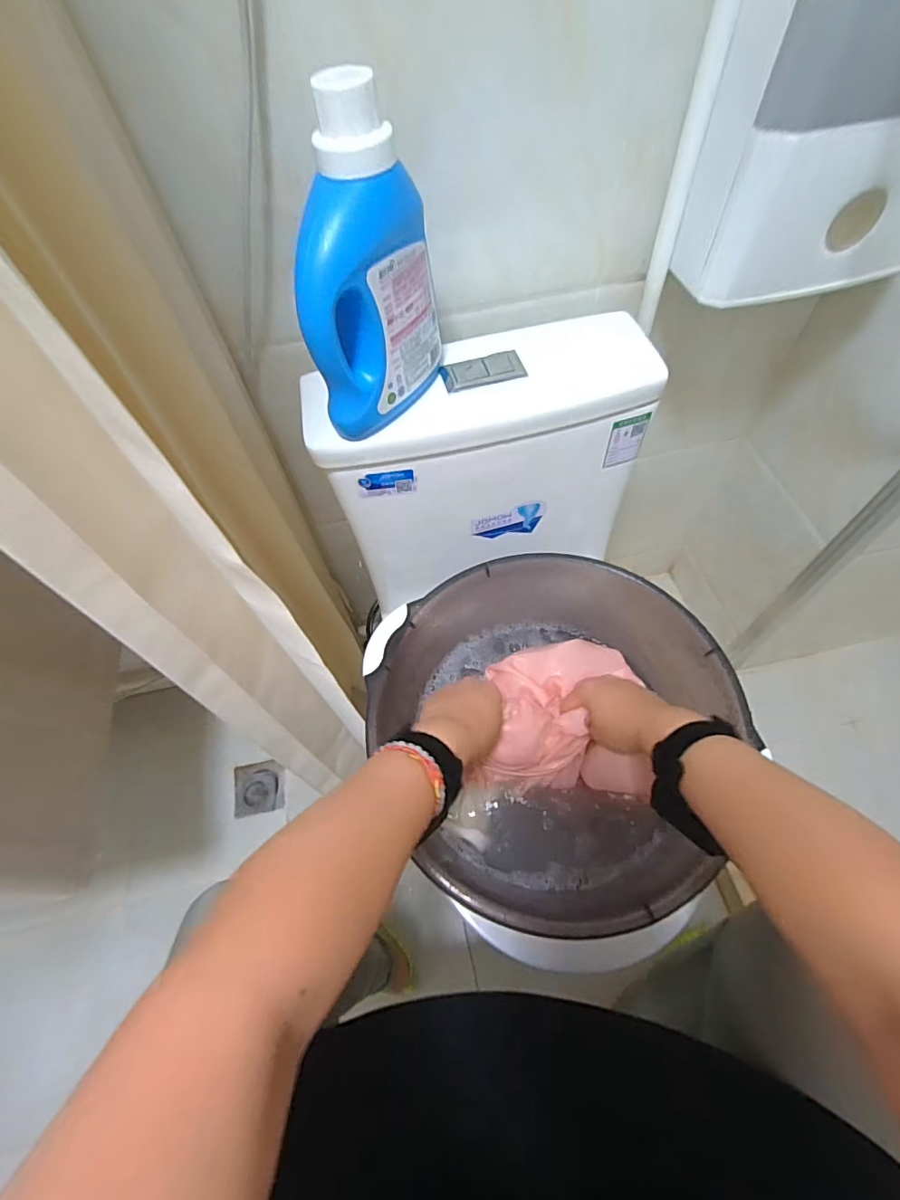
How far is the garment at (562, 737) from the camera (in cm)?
56.1
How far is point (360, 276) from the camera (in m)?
0.379
